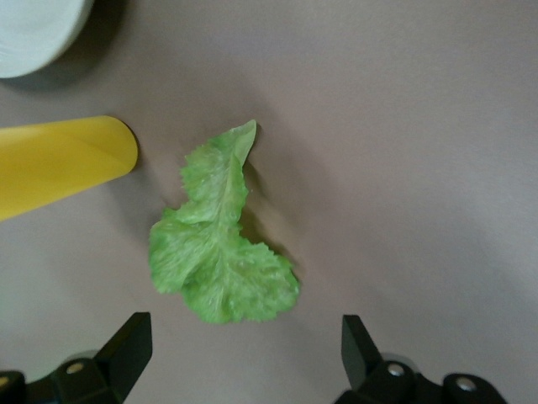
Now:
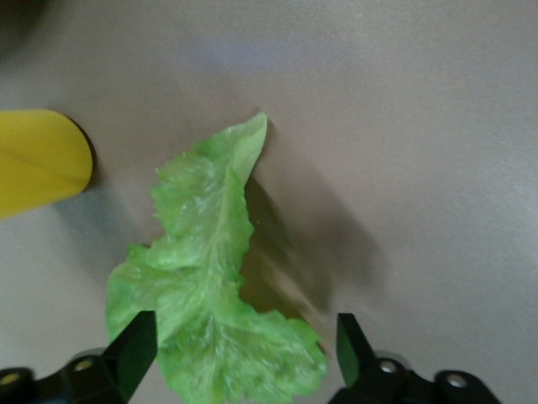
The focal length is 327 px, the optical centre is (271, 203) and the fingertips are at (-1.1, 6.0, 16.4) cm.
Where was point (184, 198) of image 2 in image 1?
[203, 175]
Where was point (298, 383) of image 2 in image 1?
[280, 300]
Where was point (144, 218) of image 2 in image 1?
[173, 190]
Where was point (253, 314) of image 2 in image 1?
[249, 245]
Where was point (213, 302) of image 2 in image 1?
[222, 243]
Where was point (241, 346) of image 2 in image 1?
[241, 277]
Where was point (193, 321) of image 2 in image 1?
[208, 260]
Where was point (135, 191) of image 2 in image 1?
[167, 171]
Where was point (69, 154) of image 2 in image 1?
[124, 146]
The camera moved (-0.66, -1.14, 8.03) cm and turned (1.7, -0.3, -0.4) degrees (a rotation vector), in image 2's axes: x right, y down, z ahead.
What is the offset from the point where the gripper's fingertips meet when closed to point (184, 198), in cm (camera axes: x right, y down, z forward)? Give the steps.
In image 1: (203, 175)
Lens distortion: small
With the camera's turn undone = (203, 175) rotated by (-1.7, 0.3, 0.4) degrees = (205, 184)
Shift in x = 205 - 184 = 21 px
Pixels from centre = 205 - 271 = -66 px
Depth = (focal length * move right - pixels from centre * move ahead) / shift = (327 * (-0.66) - (-66) * 8.03) / 21 = (-215.82 - (-529.98)) / 21 = 314.16 / 21 = 15.0 cm
Right of the camera = (x - centre x) * depth / focal length = (184 - 271) * 15.0 / 327 = -4.0 cm
Down from the camera = (y - centre y) * depth / focal length = (198 - 203) * 15.0 / 327 = -0.2 cm
From the fingertips = (right, down, depth) - fingertips = (-4.0, -0.2, 15.0) - (-1.1, 6.0, 16.4) = (-2.9, -6.2, -1.4) cm
If I closed now, would that point be between the fingertips? no
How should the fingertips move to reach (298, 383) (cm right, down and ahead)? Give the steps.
In image 1: (280, 300)
Lens distortion: small
With the camera's turn undone = (280, 300) rotated by (-1.7, 0.3, 0.4) degrees = (281, 311)
Shift in y = 311 - 383 = -72 px
Pixels from centre = 311 - 203 = 108 px
Depth = (focal length * move down - pixels from centre * move ahead) / shift = (327 * (-1.14) - 108 * 8.03) / (-72) = (-372.78 - 867.24) / (-72) = -1240.02 / (-72) = 17.2 cm
Right of the camera ≈ 1.5 cm
Down from the camera ≈ 9.6 cm
From the fingertips = (right, down, depth) - fingertips = (1.5, 9.6, 17.2) - (-1.1, 6.0, 16.4) = (2.6, 3.6, 0.8) cm
If I closed now, would that point be between the fingertips? no
